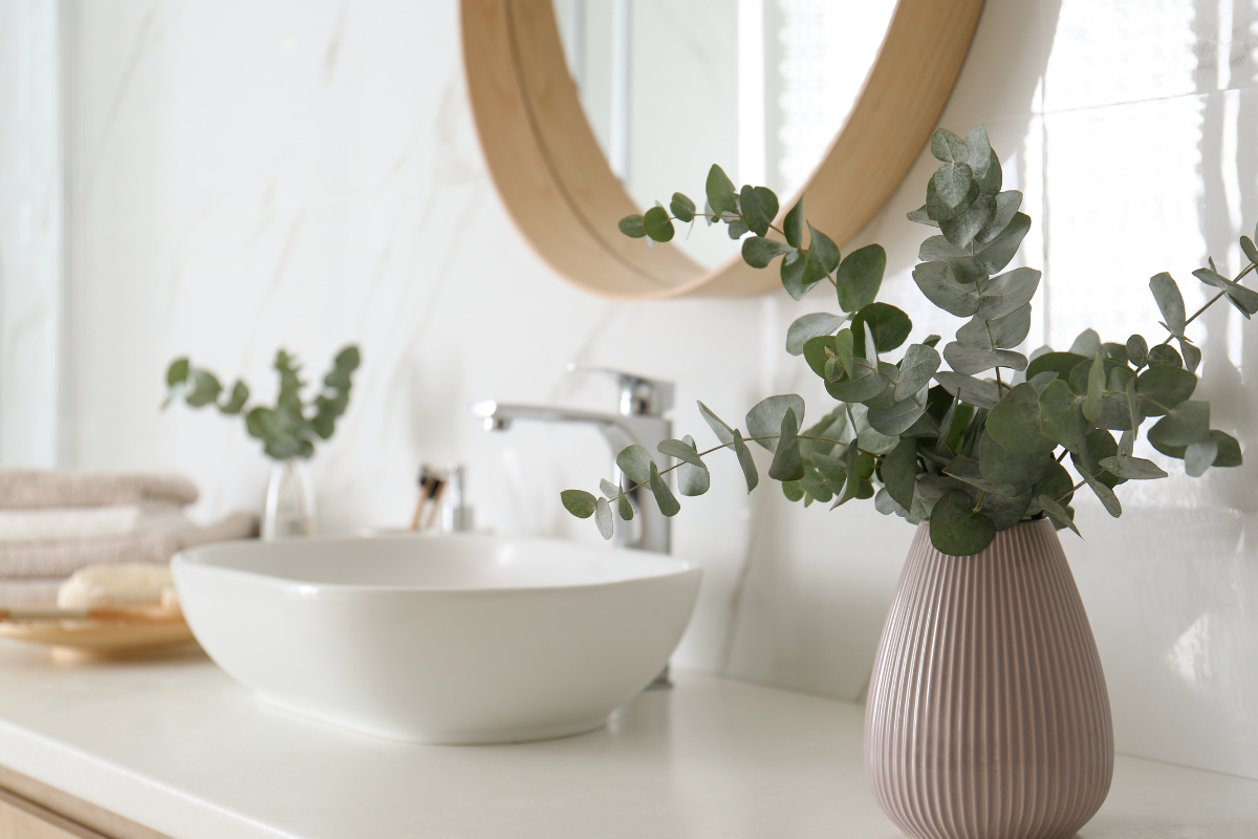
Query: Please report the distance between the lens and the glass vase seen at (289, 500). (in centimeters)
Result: Roughly 184.3 centimeters.
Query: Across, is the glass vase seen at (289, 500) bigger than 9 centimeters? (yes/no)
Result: No.
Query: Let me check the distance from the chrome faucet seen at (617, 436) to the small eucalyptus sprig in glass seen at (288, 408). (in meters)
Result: Looks like 0.476 meters.
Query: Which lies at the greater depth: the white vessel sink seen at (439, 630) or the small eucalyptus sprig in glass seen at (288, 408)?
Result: the small eucalyptus sprig in glass
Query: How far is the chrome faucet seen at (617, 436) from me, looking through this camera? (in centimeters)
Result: Depth: 149.3 centimeters.
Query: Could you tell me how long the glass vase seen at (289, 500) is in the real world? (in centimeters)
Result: I make the glass vase seen at (289, 500) about 8.6 centimeters.
